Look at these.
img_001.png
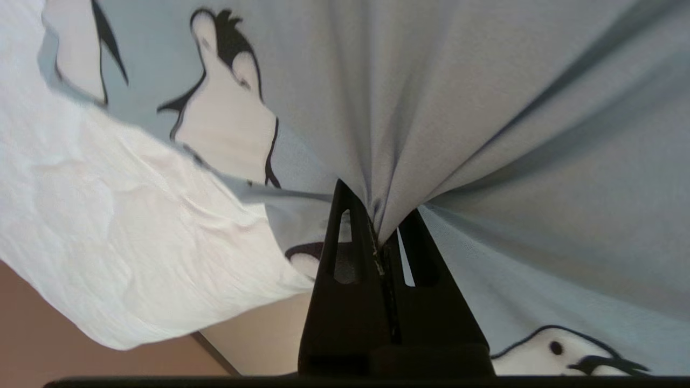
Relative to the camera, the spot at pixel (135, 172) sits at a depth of 58 cm.
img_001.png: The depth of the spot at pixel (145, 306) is 79 cm.
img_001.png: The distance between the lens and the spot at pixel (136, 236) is 67 cm.
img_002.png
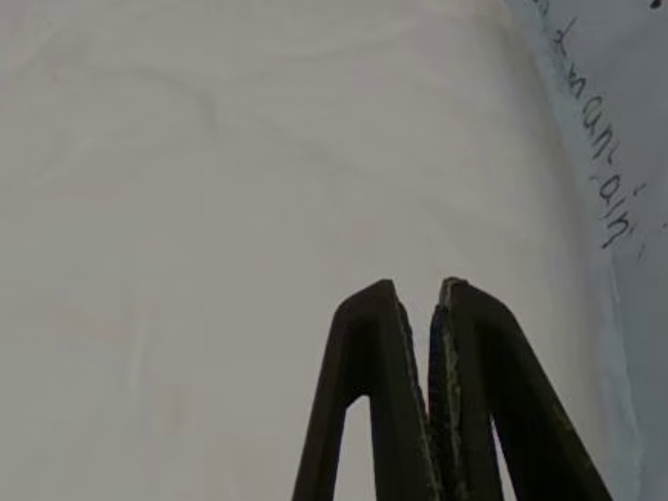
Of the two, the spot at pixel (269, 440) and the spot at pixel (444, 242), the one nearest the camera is the spot at pixel (269, 440).
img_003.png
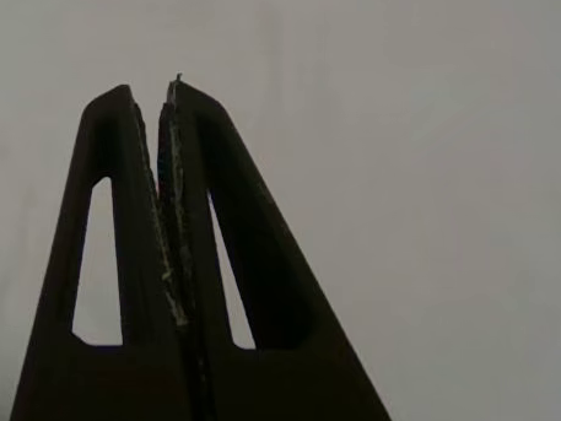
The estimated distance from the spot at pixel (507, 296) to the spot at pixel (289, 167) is 14 cm.
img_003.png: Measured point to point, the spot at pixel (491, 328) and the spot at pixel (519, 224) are 7 cm apart.
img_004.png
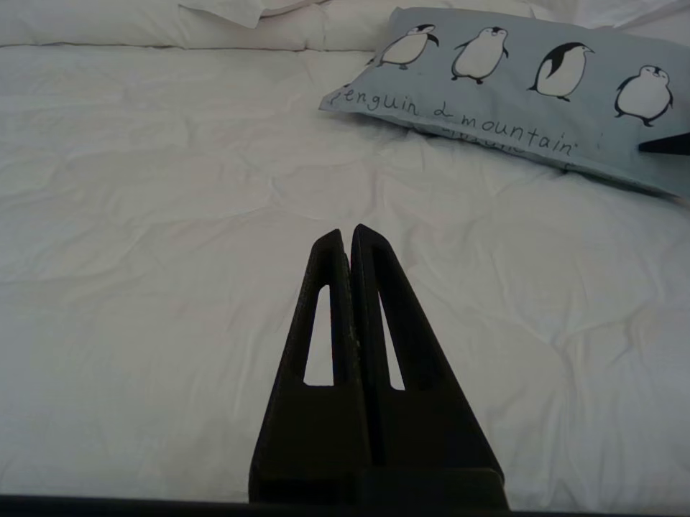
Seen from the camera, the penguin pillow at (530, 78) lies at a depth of 70 cm.
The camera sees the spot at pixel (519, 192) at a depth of 67 cm.
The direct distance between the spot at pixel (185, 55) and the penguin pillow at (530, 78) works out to 66 cm.
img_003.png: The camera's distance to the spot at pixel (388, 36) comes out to 55 cm.
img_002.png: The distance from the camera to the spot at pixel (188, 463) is 45 cm.
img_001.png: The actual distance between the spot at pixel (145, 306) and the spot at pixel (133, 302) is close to 3 cm.
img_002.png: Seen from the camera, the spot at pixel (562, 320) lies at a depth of 51 cm.
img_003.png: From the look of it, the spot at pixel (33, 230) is 45 cm from the camera.
